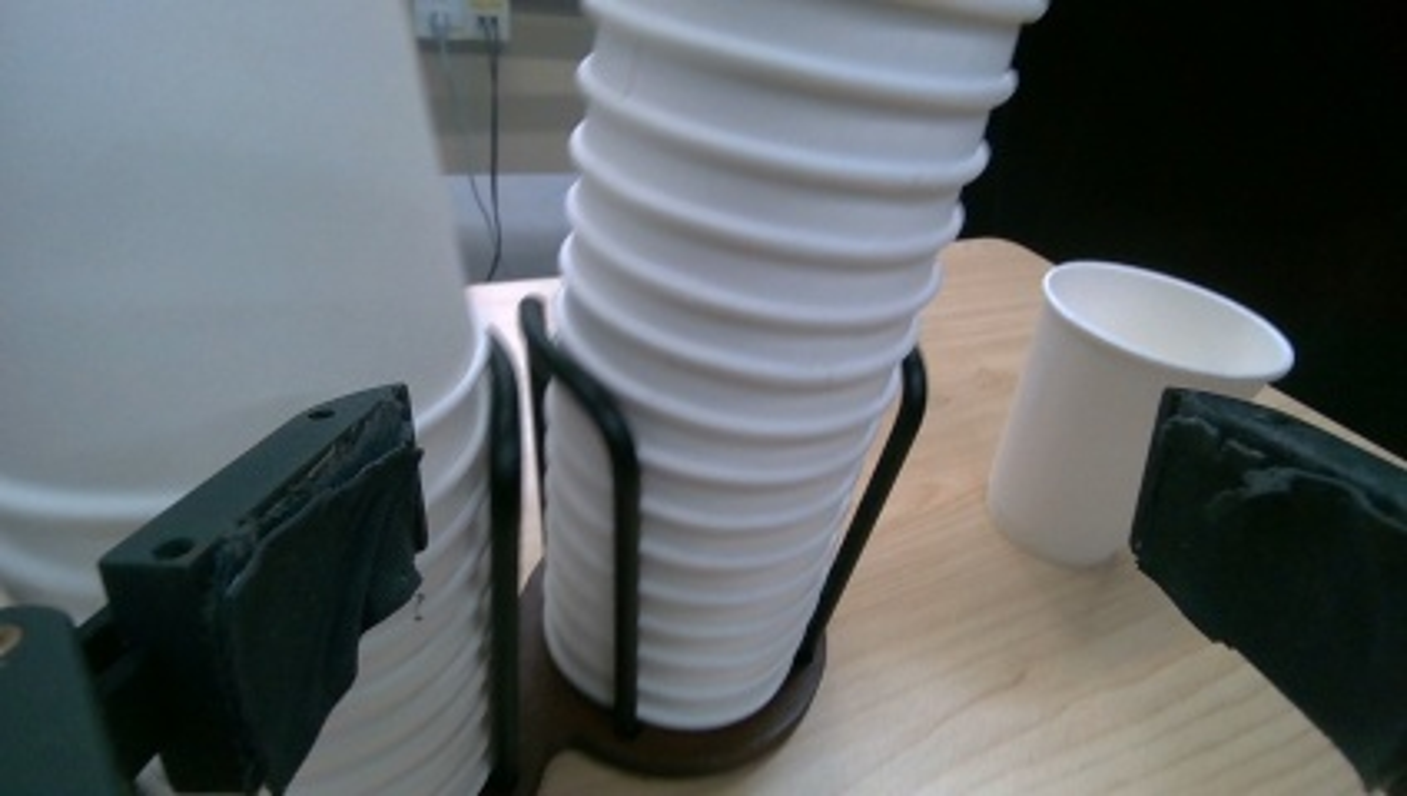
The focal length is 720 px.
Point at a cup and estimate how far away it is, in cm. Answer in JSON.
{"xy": [1106, 339], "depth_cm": 25.0}
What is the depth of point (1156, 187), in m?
1.179
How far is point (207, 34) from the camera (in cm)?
8.3
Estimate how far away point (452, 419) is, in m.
0.123
